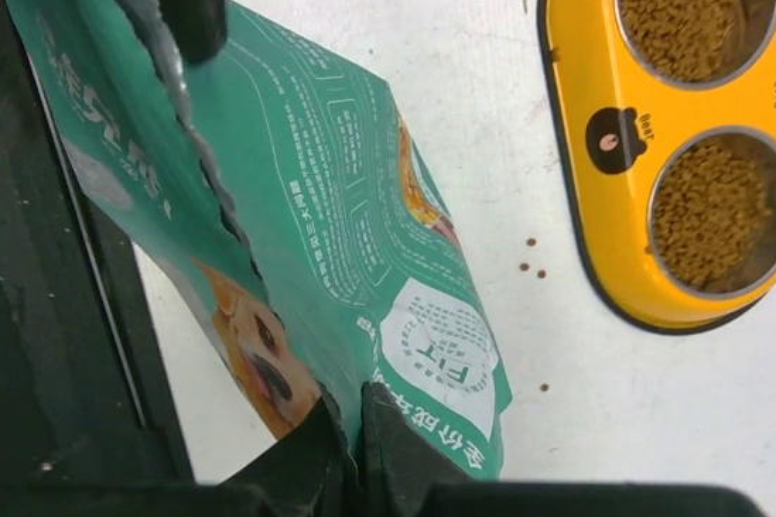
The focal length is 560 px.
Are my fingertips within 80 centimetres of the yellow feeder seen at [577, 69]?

Yes.

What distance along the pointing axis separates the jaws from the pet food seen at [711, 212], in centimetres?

27.5

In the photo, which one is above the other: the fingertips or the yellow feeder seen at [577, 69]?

The yellow feeder seen at [577, 69].

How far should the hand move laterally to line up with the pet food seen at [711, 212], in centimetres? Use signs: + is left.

-28.1

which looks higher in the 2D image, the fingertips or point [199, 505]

The fingertips.

